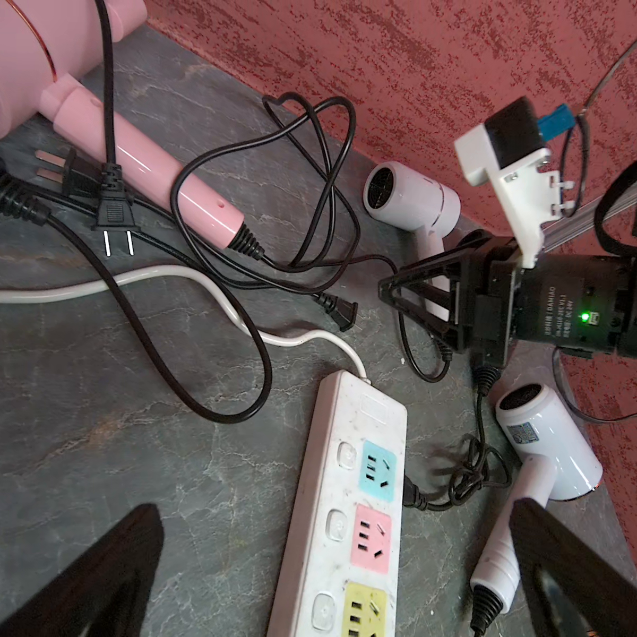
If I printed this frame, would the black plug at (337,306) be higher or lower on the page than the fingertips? The black plug at (337,306) is higher in the frame.
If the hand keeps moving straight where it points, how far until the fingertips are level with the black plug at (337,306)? 24 cm more.
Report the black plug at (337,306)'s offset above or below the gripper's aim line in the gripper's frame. Shift 6 cm down.
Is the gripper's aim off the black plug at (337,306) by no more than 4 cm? nope
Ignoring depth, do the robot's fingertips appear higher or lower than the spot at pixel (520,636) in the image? The robot's fingertips are higher in the image.
